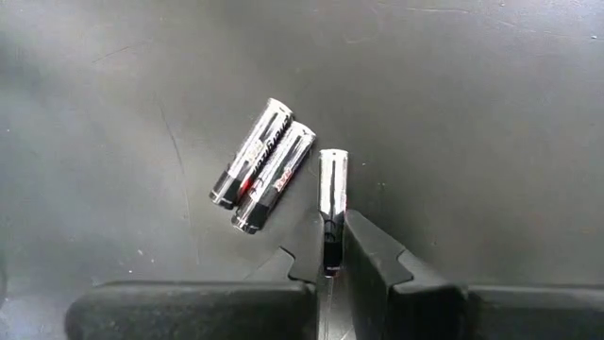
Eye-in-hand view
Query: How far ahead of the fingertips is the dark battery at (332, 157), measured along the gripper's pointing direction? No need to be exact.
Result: About 6 mm.
